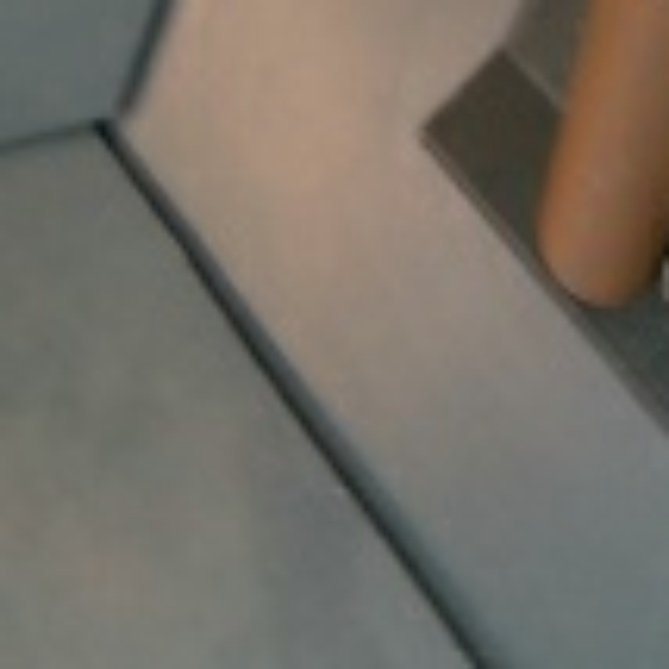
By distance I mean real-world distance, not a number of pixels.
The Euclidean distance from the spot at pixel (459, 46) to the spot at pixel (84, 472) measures 0.201 metres.
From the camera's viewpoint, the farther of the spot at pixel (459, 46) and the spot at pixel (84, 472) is the spot at pixel (84, 472).
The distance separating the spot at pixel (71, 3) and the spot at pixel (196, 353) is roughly 0.128 metres.
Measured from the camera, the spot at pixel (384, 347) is 0.396 metres away.
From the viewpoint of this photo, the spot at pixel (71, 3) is 0.432 metres away.
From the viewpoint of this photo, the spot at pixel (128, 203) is 0.453 metres away.
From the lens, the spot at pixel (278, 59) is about 0.406 metres away.
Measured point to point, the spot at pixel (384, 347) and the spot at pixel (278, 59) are 0.100 metres apart.
